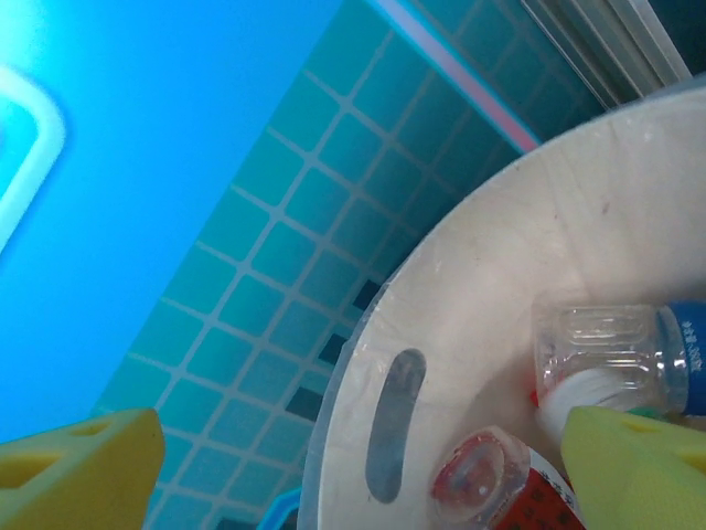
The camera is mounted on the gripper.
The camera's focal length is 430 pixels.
Q1. The red-label bottle at (496, 486) is the target. How far do I shift sideways and vertically to align, in millimetres? A rough figure will do. Use signs: + is right and up.
A1. (69, -119)

Q2. After going 30mm forward, am I still short of the red-label bottle at (496, 486)? (Y/N)
A2. Y

